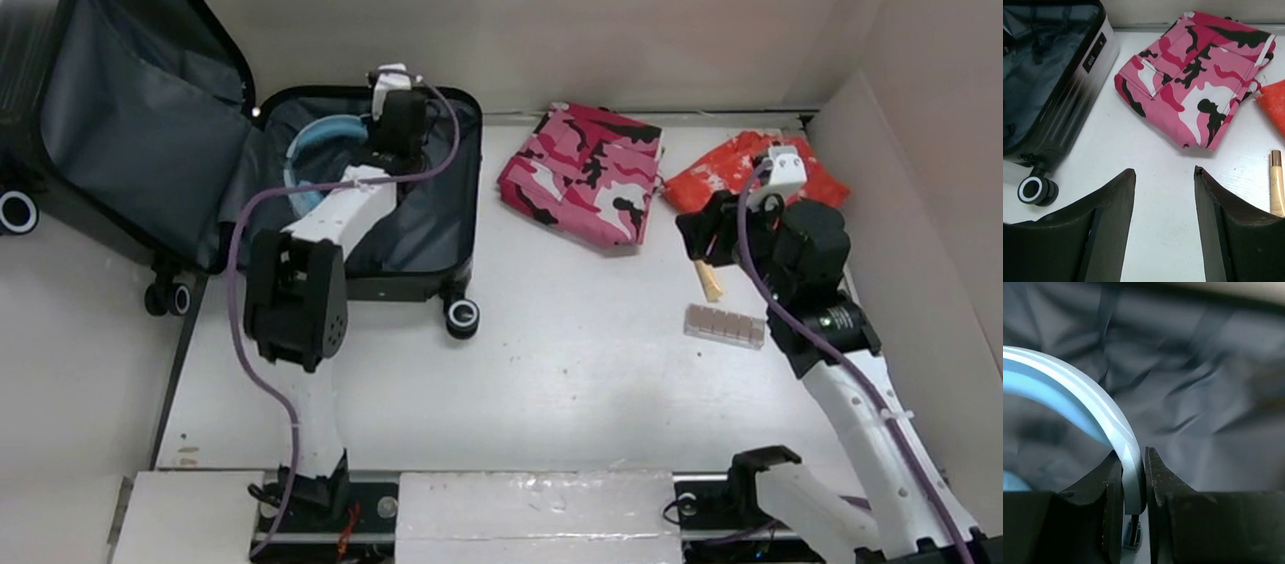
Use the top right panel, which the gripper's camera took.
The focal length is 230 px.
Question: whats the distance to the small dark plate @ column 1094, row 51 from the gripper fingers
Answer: 0.440 meters

